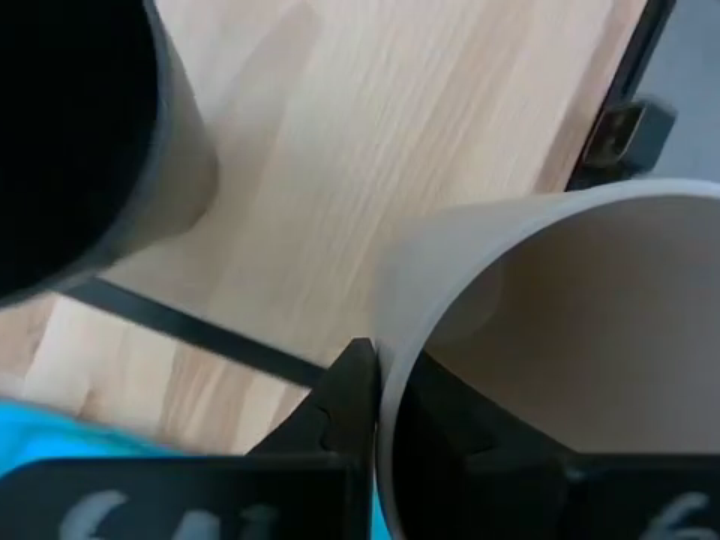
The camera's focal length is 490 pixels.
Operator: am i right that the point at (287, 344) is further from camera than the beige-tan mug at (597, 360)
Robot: yes
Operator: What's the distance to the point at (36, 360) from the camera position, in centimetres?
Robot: 33.5cm
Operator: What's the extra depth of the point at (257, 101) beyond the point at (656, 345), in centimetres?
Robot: 7.4cm
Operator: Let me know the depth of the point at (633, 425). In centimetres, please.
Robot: 12.9cm
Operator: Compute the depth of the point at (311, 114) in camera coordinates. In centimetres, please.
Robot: 20.8cm
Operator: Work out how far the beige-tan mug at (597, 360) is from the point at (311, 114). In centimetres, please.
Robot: 14.4cm
